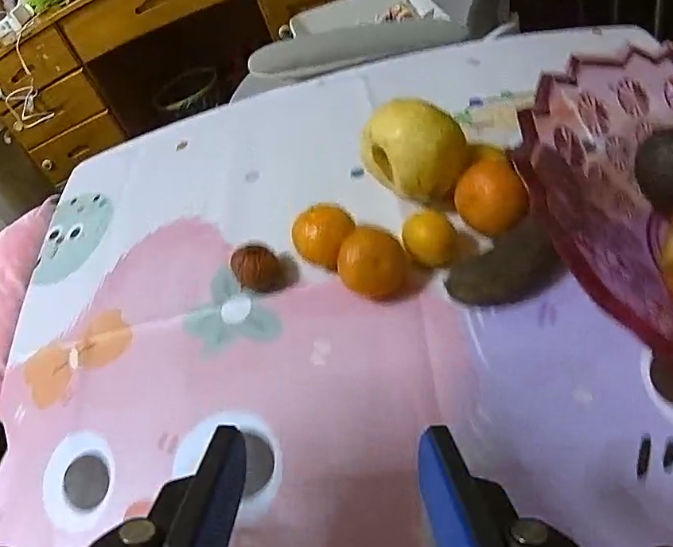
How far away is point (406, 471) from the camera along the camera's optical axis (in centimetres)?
22.4

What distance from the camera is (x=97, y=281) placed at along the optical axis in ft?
1.22

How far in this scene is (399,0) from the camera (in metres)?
0.83

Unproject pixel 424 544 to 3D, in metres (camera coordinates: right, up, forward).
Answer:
(0.042, -0.126, 0.200)

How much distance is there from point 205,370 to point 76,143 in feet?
4.23

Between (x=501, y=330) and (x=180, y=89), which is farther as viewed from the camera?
(x=180, y=89)

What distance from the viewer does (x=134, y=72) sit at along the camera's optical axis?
137.5 cm

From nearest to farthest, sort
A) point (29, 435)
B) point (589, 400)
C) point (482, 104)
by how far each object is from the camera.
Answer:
point (589, 400) → point (29, 435) → point (482, 104)

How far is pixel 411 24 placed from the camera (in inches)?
18.47

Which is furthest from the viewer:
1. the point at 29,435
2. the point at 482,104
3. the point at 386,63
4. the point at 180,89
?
the point at 180,89

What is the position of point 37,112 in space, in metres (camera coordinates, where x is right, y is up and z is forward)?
(-0.851, 0.479, 1.157)

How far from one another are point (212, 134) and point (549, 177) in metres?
0.33

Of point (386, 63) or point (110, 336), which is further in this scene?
point (386, 63)

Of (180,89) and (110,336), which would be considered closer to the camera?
(110,336)

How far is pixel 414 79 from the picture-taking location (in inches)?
16.66

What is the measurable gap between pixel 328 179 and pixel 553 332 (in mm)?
200

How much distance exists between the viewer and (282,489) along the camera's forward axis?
0.767 ft

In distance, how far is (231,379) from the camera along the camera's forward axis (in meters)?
0.28

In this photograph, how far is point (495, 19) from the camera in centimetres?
54.8

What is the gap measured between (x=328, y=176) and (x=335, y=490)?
23.1 centimetres

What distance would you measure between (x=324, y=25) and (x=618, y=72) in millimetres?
714

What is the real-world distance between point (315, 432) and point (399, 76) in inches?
13.12

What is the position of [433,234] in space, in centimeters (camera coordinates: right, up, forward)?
(5.6, 2.3, 27.6)
